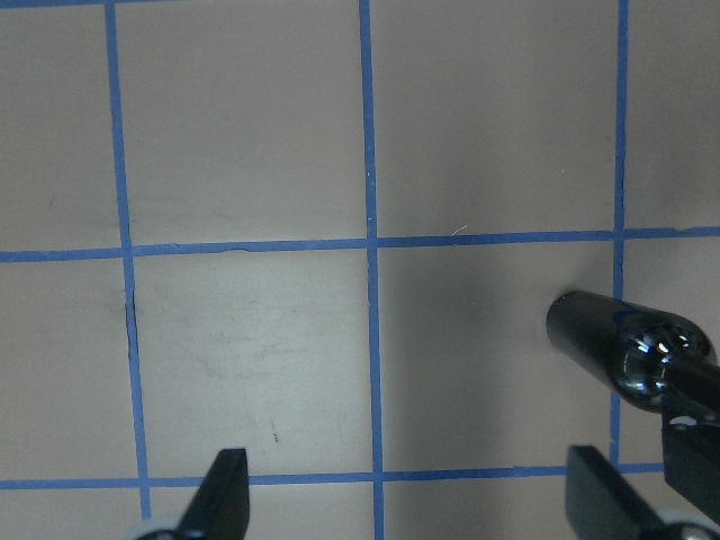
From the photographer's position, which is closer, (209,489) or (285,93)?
(209,489)

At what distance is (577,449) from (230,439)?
454 mm

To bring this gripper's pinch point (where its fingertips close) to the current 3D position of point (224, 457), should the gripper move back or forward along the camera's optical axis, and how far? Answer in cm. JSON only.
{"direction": "back", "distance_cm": 2.1}

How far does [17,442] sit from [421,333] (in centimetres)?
42.9

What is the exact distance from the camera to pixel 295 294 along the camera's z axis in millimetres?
515

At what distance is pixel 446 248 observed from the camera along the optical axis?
0.51m

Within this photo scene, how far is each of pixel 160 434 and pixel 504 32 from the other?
0.52 metres

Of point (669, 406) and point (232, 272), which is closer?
point (669, 406)

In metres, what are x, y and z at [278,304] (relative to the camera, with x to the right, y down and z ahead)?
(-0.086, 0.035, 0.516)

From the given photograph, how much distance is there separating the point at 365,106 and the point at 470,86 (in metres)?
0.10

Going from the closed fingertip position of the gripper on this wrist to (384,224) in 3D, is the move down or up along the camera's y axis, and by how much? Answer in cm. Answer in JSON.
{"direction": "up", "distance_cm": 10.2}

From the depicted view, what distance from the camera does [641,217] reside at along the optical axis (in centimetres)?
50.6

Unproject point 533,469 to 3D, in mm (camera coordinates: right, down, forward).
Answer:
(172, 205, 531)

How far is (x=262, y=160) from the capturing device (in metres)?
0.50

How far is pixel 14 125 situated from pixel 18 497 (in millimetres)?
379

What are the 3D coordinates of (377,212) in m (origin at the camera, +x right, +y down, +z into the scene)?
(0.012, -0.056, 0.507)

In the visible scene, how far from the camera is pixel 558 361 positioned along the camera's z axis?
0.52 metres

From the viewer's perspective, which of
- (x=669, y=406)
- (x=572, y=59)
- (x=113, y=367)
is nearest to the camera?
(x=669, y=406)

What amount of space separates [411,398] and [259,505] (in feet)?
0.63

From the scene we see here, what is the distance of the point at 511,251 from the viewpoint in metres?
0.51

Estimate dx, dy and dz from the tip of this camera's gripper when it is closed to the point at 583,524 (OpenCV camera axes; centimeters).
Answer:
(4.5, 0.8, -2.6)

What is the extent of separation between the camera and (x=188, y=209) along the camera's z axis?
0.51 meters

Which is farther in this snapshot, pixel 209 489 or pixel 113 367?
pixel 113 367

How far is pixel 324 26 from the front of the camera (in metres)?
0.49

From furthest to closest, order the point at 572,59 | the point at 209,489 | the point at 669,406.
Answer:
1. the point at 572,59
2. the point at 669,406
3. the point at 209,489

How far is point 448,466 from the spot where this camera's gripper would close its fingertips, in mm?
404

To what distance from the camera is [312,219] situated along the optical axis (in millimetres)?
508
